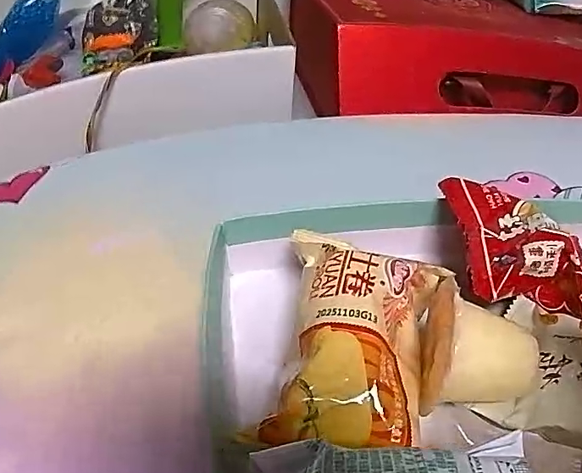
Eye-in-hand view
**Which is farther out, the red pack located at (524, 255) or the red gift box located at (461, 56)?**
The red gift box sits farther back.

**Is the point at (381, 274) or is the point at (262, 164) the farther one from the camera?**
The more distant is the point at (262, 164).

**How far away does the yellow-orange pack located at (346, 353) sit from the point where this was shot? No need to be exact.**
Roughly 155 mm from the viewpoint.

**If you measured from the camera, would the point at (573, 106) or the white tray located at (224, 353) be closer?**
The white tray located at (224, 353), I think.

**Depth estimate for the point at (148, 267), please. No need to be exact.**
The depth is 247 mm.

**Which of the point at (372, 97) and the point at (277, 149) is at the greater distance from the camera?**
the point at (372, 97)

